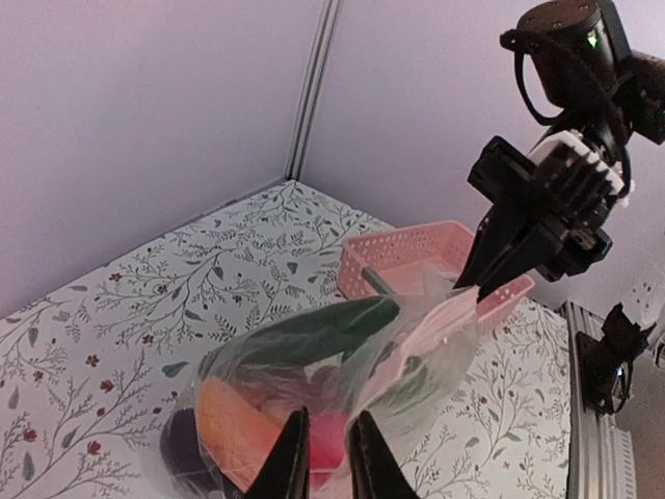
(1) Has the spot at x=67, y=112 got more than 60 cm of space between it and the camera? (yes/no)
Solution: no
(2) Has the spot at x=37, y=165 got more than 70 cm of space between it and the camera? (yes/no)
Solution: no
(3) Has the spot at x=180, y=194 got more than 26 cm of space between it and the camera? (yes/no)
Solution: yes
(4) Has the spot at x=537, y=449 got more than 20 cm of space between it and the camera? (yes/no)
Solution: yes
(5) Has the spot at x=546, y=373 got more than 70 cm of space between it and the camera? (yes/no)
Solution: no
